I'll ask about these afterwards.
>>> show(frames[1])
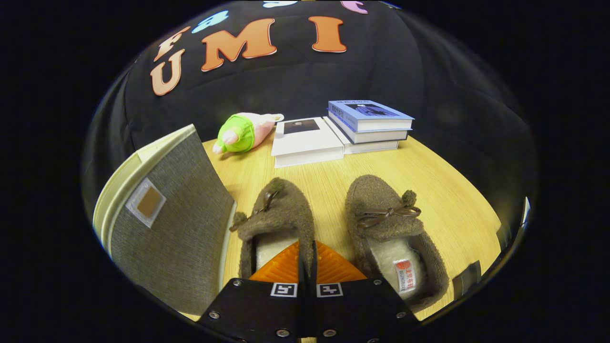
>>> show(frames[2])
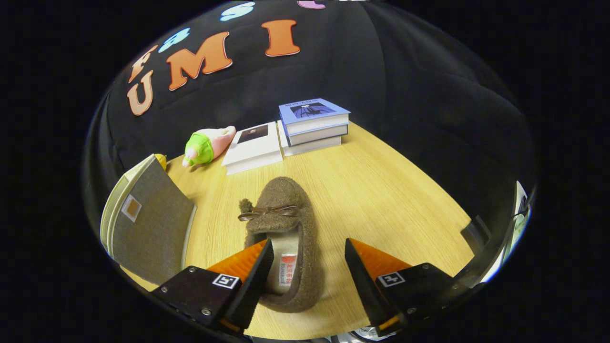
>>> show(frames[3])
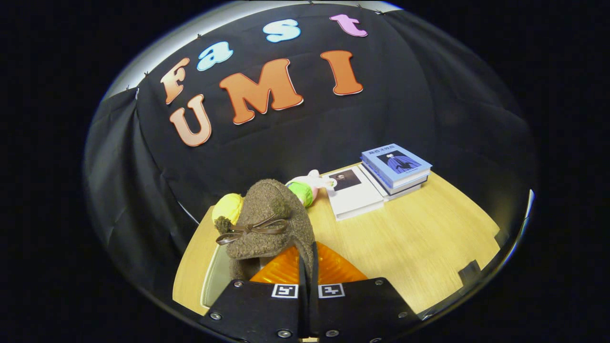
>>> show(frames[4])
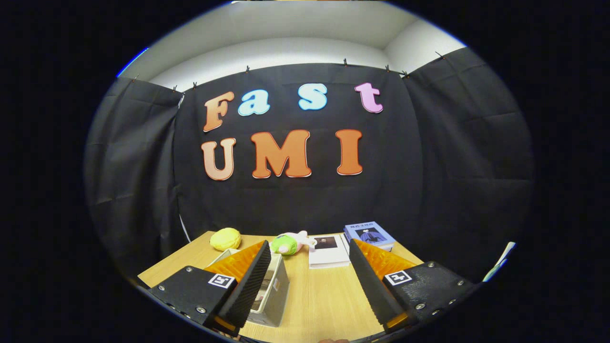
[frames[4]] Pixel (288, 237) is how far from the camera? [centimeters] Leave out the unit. 58.5
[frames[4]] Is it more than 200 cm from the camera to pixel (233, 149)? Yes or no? No.
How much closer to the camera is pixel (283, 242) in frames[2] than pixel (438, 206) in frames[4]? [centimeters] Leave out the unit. 55.1
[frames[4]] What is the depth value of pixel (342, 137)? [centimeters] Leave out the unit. 88.6
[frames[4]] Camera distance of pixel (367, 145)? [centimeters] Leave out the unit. 89.0
